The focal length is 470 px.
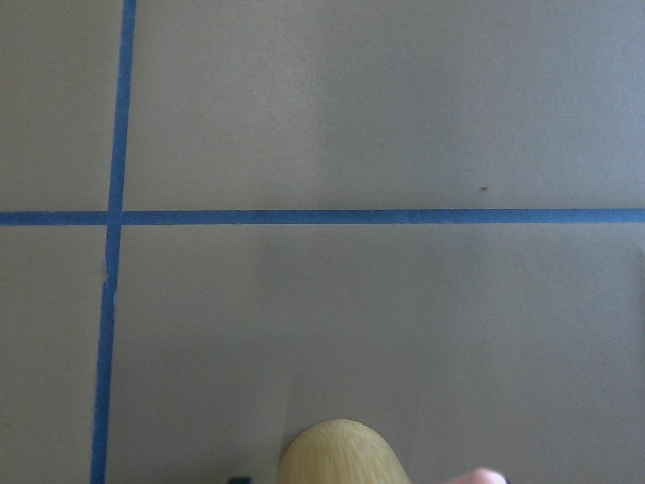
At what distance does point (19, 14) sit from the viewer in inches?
13.81

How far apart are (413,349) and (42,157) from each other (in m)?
0.296

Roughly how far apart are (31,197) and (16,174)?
0.80 inches

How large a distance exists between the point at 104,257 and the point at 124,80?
13.2 cm

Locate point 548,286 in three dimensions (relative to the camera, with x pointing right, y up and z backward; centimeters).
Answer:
(15.7, -3.2, -32.5)

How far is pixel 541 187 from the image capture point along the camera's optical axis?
0.335m

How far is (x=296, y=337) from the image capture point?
0.318 metres

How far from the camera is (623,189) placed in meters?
0.335

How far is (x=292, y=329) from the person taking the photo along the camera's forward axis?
31.9 cm

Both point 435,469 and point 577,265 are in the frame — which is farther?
point 577,265

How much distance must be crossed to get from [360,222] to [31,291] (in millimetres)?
232

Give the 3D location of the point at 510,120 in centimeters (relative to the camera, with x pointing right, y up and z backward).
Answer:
(13.7, 8.8, -34.2)

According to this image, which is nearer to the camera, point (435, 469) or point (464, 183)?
point (435, 469)

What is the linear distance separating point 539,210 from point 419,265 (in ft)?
0.314

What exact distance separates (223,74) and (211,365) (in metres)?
0.210

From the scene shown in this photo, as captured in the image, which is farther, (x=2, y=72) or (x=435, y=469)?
(x=2, y=72)

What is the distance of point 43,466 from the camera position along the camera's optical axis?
30.4cm

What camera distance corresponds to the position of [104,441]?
30.7 cm

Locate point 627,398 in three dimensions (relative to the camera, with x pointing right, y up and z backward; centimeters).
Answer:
(20.6, -10.7, -31.5)

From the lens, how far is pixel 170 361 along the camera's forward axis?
315 millimetres

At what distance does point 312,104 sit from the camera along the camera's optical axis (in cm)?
34.2
